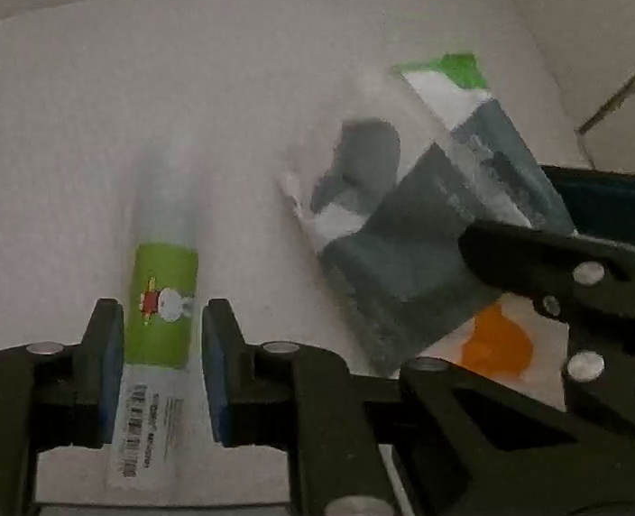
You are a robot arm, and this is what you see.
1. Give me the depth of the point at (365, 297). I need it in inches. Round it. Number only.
8
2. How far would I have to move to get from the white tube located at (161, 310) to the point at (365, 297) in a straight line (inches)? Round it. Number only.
2
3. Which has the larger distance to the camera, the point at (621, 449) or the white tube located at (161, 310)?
white tube located at (161, 310)
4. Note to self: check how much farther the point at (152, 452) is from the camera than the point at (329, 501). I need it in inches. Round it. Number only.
4
